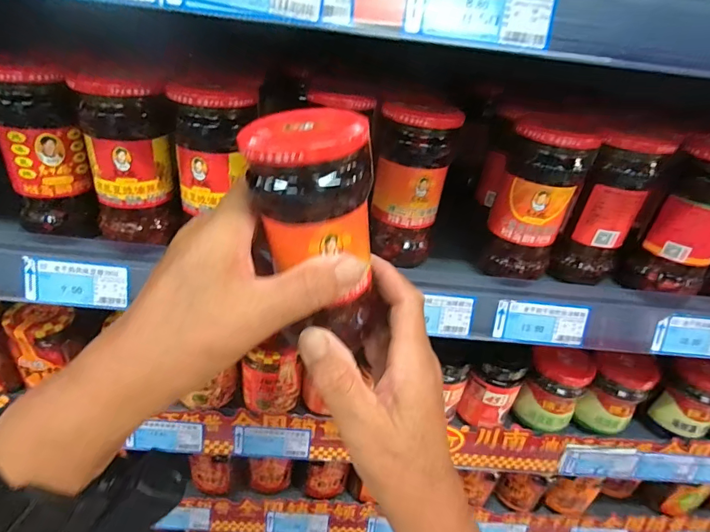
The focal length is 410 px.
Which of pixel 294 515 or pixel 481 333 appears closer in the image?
pixel 481 333

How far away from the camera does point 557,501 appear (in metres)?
0.571

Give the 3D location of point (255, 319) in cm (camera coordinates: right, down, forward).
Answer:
(-4.8, 2.5, 19.9)

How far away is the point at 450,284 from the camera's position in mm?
369

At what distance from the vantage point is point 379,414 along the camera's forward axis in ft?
0.740

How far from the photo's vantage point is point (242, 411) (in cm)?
45.3

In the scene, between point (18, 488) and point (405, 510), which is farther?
point (405, 510)

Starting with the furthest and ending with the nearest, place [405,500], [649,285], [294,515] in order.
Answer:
[294,515] → [649,285] → [405,500]

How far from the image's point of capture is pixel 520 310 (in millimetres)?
366

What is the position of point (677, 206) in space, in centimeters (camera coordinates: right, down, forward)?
(27.0, -5.0, 35.1)

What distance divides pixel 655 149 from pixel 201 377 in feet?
1.172

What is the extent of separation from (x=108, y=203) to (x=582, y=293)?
40.2cm

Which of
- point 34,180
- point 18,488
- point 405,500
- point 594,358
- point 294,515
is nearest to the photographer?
point 18,488

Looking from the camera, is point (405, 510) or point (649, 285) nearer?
point (405, 510)

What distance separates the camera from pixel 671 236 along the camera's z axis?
355 mm

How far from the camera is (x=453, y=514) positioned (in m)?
0.228

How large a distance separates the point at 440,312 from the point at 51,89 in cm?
34.7

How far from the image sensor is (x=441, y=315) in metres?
0.364

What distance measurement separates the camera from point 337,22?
23.0 cm

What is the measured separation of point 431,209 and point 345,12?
0.170 m

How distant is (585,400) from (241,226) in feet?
1.477

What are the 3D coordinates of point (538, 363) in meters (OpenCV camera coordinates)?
(0.201, 0.106, 0.455)

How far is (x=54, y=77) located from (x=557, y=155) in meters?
0.369
